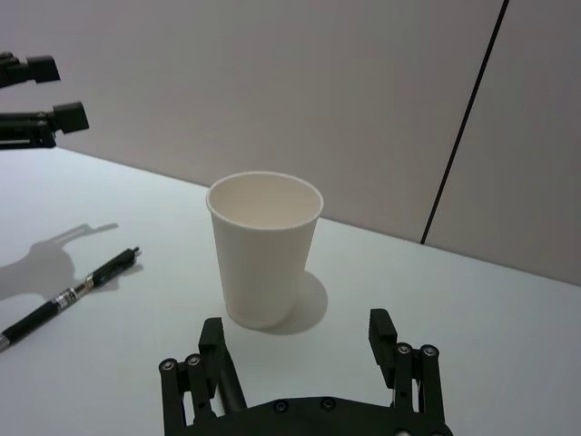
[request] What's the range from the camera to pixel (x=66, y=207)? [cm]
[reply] 44.5 cm
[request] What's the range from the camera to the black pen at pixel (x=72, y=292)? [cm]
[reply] 31.4 cm
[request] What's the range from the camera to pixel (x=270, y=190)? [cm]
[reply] 31.1 cm
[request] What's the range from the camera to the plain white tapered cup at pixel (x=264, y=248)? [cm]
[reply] 24.7 cm
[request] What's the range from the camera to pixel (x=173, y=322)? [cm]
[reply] 31.3 cm
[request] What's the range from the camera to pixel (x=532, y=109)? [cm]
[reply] 33.6 cm
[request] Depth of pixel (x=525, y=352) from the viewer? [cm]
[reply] 30.8 cm
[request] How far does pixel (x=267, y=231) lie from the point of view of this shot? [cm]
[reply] 23.7 cm
